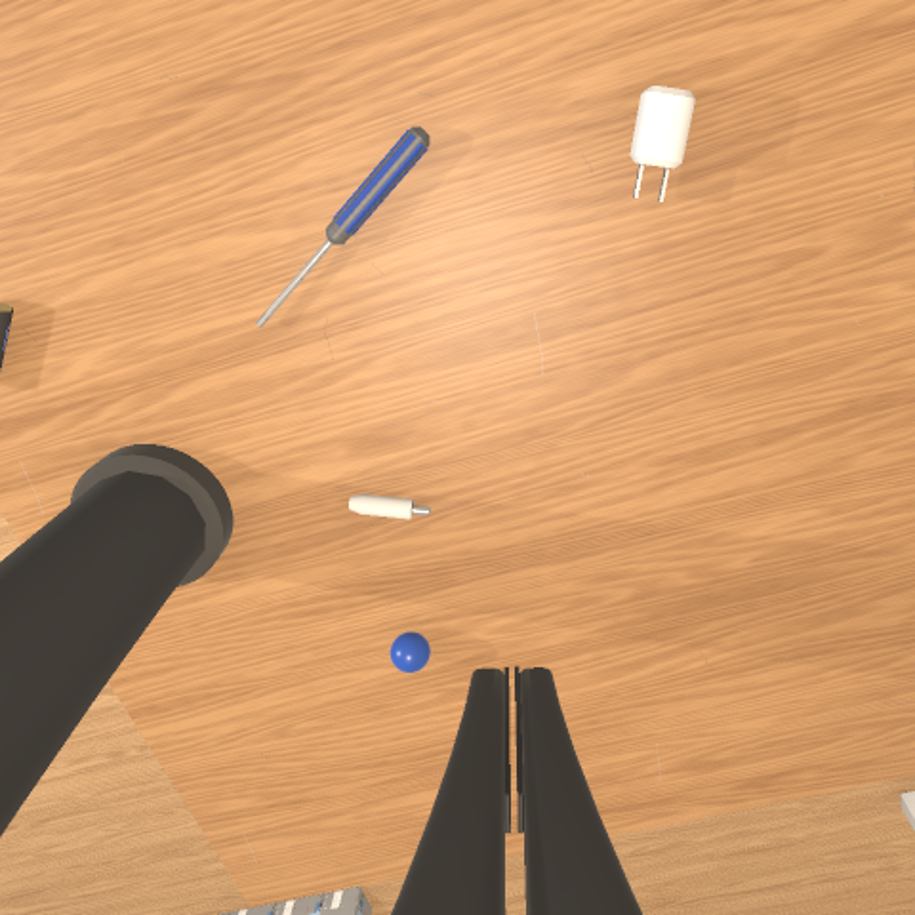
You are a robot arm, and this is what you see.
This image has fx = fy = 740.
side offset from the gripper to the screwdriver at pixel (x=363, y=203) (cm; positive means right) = -7.2
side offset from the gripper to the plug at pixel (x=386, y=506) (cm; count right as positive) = -7.2
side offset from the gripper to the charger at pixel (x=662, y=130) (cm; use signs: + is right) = +7.3
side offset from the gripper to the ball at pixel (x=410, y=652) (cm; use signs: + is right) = -6.1
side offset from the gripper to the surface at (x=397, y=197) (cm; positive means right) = -5.6
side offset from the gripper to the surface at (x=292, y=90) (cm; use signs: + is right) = -10.4
